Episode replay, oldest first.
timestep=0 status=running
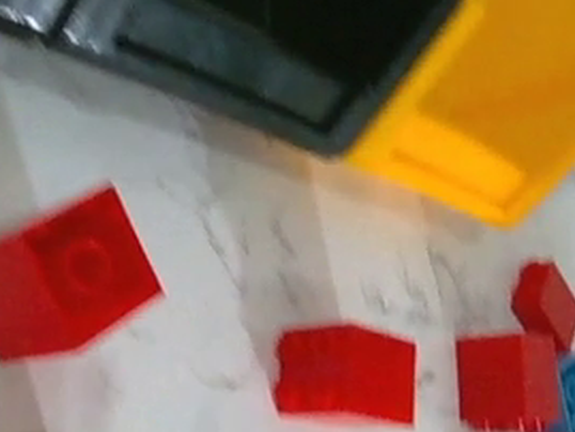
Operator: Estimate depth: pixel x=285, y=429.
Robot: Approximately 29.6 centimeters.
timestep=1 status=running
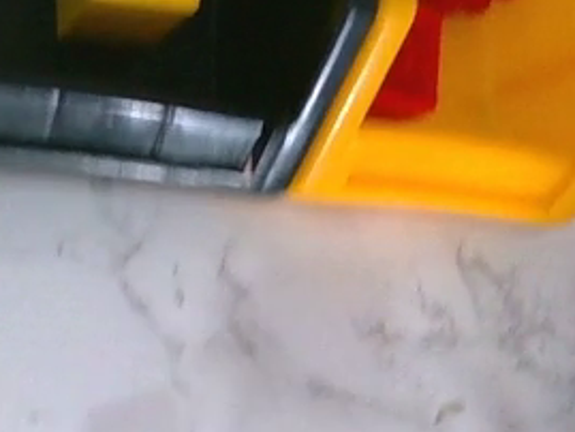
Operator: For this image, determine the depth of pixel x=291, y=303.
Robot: Approximately 29.0 centimeters.
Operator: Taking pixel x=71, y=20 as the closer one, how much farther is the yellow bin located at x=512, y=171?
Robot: Approximately 4.9 centimeters.
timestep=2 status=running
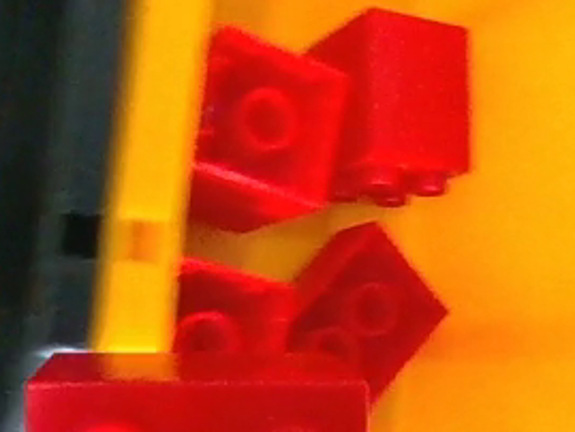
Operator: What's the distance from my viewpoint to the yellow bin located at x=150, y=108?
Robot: Approximately 13.2 centimeters.
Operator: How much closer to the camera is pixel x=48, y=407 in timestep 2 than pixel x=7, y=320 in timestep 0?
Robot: 12.8 centimeters.
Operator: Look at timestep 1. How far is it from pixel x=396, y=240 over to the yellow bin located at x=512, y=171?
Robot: Approximately 4.8 centimeters.
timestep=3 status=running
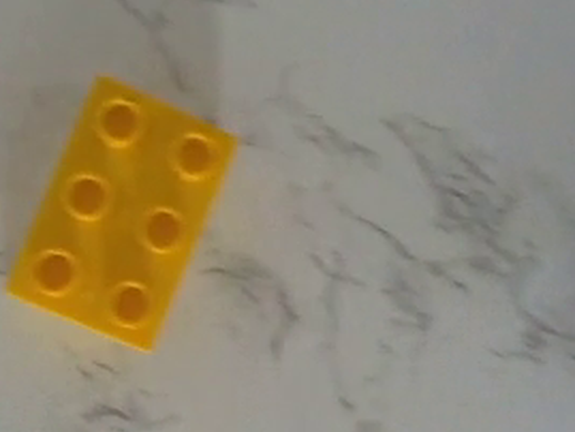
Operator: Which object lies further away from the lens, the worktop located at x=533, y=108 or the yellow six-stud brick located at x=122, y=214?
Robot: The worktop.
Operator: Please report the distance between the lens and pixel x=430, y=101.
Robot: Approximately 20.7 centimeters.
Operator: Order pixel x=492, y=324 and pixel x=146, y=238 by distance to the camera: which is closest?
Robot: Pixel x=146, y=238.
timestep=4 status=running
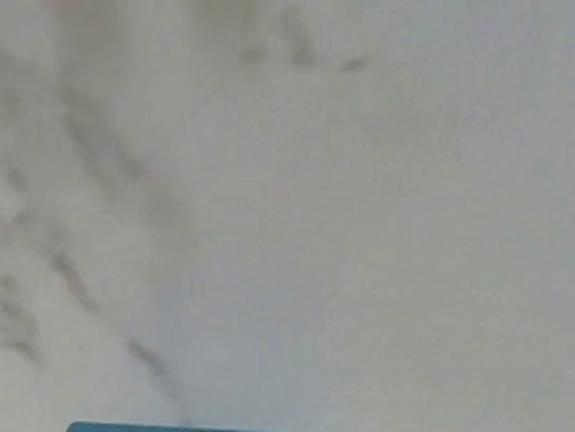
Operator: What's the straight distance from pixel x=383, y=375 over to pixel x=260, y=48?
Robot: Approximately 4.6 centimeters.
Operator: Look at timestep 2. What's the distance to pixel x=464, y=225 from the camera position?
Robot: Approximately 22.1 centimeters.
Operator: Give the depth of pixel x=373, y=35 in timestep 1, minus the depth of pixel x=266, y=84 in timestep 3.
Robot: 3.4 centimeters.
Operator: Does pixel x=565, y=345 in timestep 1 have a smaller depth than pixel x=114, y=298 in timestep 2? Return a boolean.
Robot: False
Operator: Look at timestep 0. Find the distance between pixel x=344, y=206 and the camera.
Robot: Approximately 34.7 centimeters.
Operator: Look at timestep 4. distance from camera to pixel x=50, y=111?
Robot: Approximately 10.6 centimeters.
